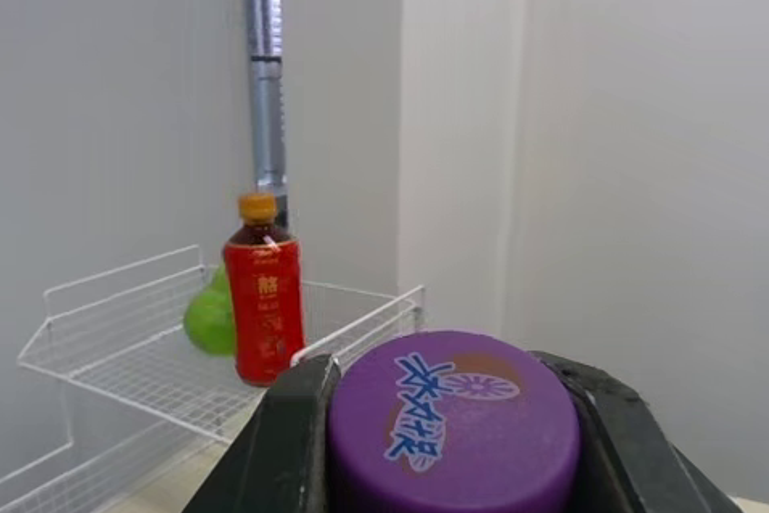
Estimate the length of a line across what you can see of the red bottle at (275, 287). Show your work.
Actual span ≈ 4.2 cm
Endpoints: (232, 291), (300, 286)
Span in pixels = √((300 - 232)² + (291 - 286)²) = 68 px
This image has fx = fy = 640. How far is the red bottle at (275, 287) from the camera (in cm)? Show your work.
Depth = focal length × actual span / span in pixels = 640 × 4.2 / 68 = 39.5 cm
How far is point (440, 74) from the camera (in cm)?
71.1
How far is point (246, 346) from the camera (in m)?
0.411
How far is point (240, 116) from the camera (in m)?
0.863
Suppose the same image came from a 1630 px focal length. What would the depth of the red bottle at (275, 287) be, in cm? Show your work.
Depth = focal length × actual span / span in pixels = 1630 × 4.2 / 68 = 100.7 cm
